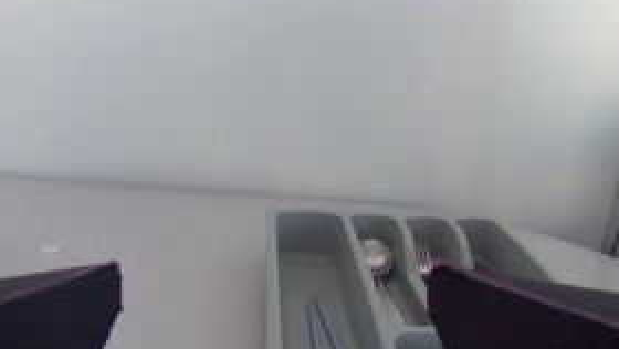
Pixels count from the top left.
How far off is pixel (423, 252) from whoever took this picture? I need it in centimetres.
The depth is 57.1 cm.
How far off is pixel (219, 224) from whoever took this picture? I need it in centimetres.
The depth is 66.7 cm.
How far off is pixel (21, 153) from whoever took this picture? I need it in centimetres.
The depth is 76.3 cm.
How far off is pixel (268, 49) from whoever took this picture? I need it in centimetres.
The depth is 76.0 cm.
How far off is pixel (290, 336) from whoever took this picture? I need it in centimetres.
The depth is 42.3 cm.
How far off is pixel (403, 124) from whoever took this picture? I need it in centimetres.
The depth is 81.0 cm.
